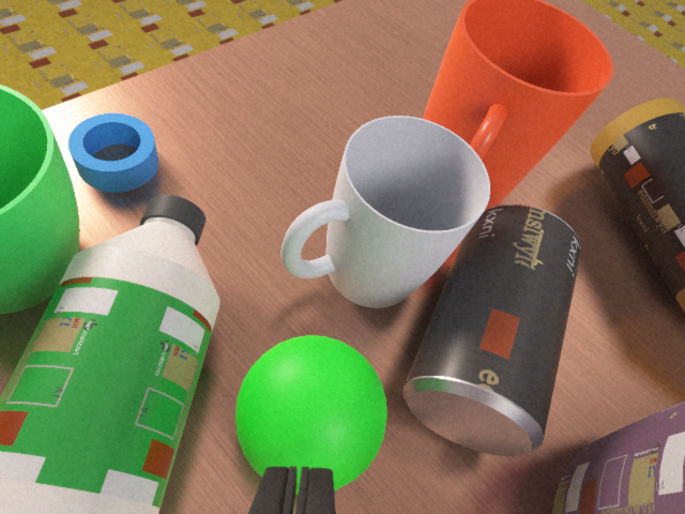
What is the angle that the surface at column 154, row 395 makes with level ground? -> 46°
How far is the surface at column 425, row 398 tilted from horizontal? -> 90°
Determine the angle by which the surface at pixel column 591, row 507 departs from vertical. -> 4°
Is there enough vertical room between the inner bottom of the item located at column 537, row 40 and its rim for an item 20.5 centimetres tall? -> no
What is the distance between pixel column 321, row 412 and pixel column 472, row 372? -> 6.9 centimetres
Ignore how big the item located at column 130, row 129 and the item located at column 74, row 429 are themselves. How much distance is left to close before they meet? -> 4.4 centimetres
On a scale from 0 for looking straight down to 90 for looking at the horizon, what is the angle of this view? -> 33°
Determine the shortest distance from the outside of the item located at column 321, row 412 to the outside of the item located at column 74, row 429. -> 1.9 centimetres
